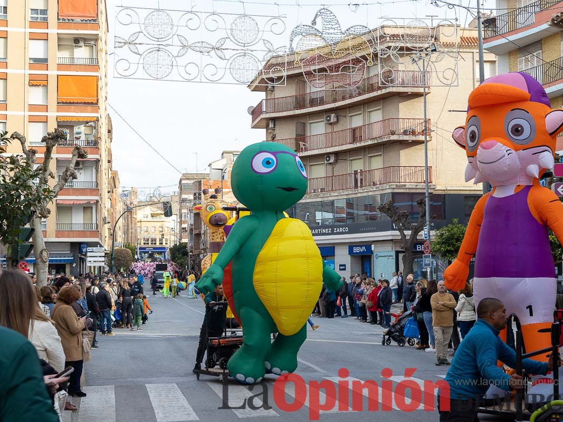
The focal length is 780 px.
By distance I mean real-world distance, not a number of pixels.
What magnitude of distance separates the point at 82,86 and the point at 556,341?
45019 mm

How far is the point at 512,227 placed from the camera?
32.0 feet

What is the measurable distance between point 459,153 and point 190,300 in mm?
18241

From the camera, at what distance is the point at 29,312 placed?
4.96 metres

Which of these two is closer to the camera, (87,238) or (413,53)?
(413,53)

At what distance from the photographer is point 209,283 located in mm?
11264

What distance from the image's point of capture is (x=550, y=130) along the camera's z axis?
33.4 feet

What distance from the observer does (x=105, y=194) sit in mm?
67291

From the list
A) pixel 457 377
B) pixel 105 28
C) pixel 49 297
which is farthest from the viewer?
pixel 105 28

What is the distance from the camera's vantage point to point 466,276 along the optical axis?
37.2 ft

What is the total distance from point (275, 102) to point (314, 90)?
9.17 ft

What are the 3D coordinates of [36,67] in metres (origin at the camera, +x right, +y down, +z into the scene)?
(-14.90, -8.73, 47.17)

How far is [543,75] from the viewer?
29.7 meters

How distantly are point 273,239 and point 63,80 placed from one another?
1545 inches

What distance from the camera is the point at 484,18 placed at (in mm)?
34746

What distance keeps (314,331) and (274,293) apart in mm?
11167

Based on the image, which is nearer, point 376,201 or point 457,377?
point 457,377

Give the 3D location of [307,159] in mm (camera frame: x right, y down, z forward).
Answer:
(1679, -3306, 49581)

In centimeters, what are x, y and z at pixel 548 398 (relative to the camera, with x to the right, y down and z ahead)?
(268, 188, 784)

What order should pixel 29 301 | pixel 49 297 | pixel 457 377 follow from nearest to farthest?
pixel 29 301 → pixel 457 377 → pixel 49 297

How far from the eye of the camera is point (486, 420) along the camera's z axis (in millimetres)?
9110

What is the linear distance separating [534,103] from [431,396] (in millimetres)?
4157
